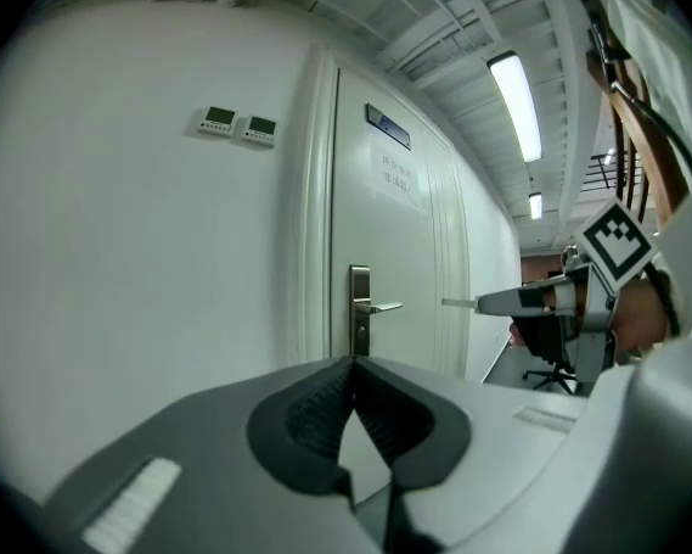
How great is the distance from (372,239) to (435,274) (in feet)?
1.30

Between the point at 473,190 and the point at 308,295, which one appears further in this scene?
the point at 473,190

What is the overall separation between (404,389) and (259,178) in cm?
47.0

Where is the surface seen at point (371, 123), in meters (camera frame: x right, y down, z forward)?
(0.093, -0.589, 0.577)

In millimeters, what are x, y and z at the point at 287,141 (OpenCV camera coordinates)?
(-156, -354, 407)

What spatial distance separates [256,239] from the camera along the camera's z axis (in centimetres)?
37.6

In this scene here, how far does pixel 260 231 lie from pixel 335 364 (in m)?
0.37

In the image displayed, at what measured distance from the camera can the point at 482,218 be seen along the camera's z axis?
125.2cm

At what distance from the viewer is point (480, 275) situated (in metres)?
1.14

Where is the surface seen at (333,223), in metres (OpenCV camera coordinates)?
(-0.033, -0.145, 0.484)

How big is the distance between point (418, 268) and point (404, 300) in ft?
0.49

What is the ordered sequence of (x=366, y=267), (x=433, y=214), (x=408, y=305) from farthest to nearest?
(x=433, y=214)
(x=408, y=305)
(x=366, y=267)

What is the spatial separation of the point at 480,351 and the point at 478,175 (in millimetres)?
1567

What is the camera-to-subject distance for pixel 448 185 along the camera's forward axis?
35.40 inches

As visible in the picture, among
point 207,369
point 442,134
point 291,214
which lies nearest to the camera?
point 207,369

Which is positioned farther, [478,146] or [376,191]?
[478,146]

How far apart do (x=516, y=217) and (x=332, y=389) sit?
12.821 ft

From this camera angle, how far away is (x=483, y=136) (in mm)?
1209

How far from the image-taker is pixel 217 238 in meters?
0.33

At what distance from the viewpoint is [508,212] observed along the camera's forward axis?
2299 mm

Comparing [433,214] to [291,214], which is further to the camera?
[433,214]

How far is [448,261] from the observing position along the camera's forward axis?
33.06 inches

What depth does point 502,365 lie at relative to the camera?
1504 mm
